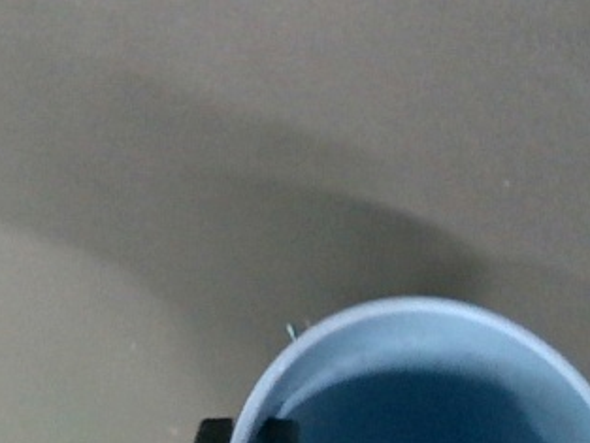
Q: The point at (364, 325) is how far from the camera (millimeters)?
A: 162 mm.
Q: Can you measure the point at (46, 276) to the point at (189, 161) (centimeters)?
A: 7.4 cm.
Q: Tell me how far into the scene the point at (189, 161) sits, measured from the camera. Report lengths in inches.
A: 7.4 in.
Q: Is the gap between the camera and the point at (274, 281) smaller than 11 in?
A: Yes.
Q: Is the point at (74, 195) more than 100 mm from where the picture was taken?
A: Yes.
